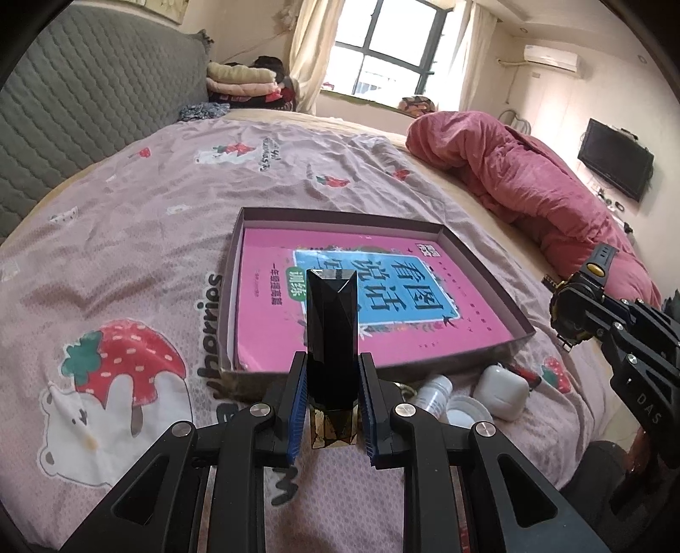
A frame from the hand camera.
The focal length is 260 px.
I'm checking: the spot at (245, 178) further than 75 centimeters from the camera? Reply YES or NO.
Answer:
NO.
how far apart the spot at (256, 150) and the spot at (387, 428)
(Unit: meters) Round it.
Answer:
Roughly 0.67 meters.
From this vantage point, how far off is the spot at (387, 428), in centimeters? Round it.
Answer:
The depth is 7 centimeters.
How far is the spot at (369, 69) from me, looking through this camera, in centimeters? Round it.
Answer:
About 252 centimeters from the camera.
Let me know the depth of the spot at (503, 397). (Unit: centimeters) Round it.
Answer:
Roughly 19 centimeters from the viewpoint.
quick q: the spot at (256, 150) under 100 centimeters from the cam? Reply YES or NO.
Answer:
YES.
